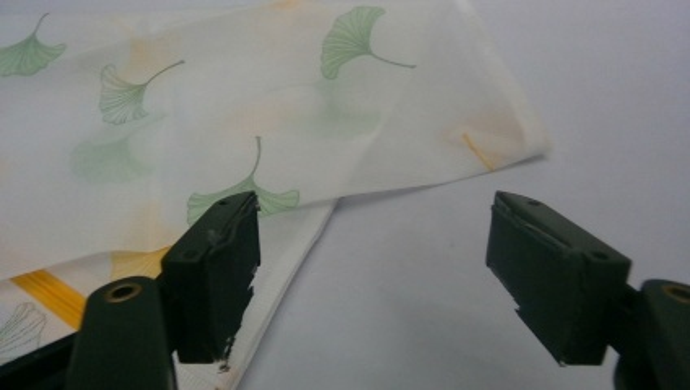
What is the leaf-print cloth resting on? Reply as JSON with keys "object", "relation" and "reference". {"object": "leaf-print cloth", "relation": "on", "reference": "white surface"}
Give me the depth of the cloth at [246, 122]. I need it in cm. Leave out the unit. 20.8
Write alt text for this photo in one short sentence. A black gripper is open above a folded white cloth with green ginkgo leaves on a pale surface.
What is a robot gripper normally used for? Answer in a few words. Grasping and holding objects
Tell me the distance between the camera and the spot at [210, 67]. I need it in cm. Leave out the unit. 24.6
